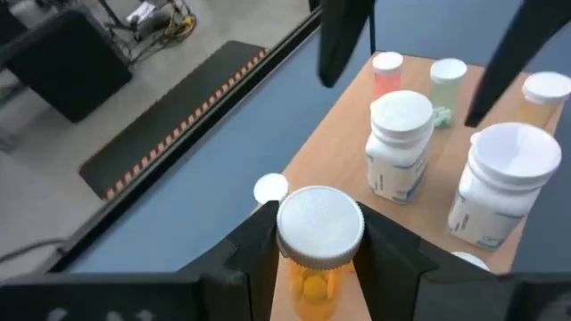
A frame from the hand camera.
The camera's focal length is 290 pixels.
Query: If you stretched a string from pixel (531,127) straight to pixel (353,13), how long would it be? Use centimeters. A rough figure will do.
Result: 13cm
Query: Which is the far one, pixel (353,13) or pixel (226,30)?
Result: Pixel (226,30) is deeper.
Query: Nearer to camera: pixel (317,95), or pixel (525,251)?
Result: Going with pixel (525,251).
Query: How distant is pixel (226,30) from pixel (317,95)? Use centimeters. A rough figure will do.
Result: Best guess: 236cm.
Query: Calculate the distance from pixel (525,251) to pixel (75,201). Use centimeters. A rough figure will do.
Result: That's roughly 203cm.
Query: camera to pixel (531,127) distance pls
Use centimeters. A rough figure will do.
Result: It's about 16cm away.
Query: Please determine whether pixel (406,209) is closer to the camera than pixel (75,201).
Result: yes
